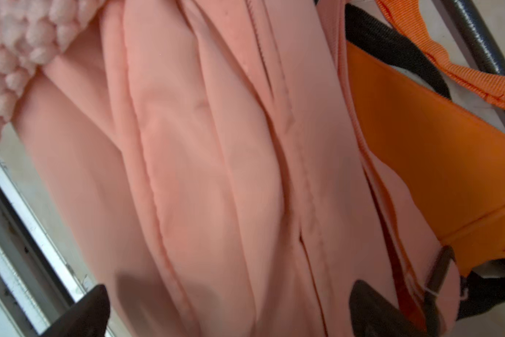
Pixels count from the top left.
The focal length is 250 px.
The left/right displacement of the pink bag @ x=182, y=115 relative to the tool tip is 0.6 inches to the left.
Along where the gripper points, the separation between its tips and the pink bag is 0.8 inches.
